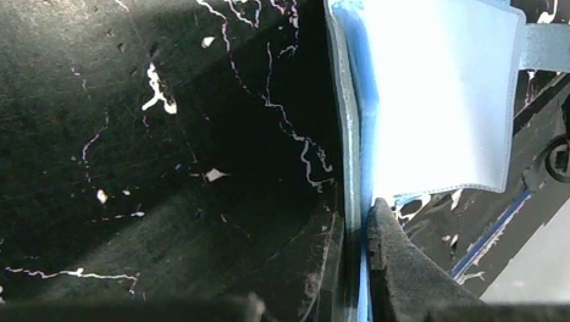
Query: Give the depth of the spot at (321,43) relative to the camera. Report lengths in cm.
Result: 17.8 centimetres.
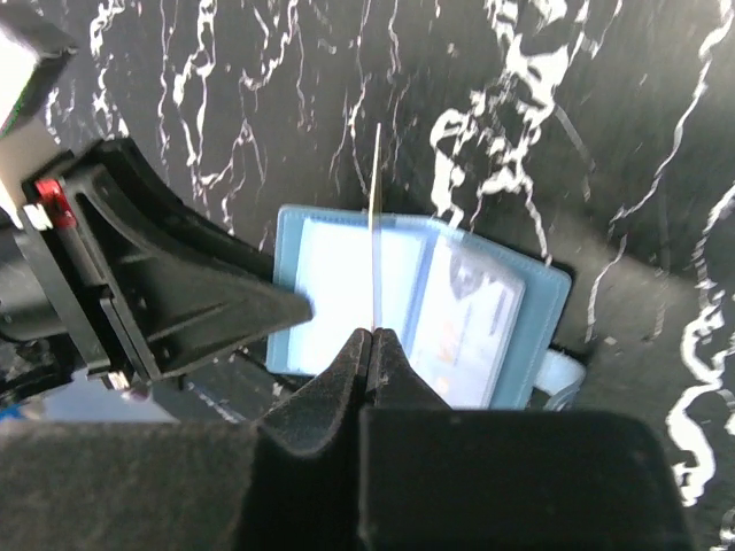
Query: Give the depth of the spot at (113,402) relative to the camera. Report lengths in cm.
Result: 60.0 centimetres.
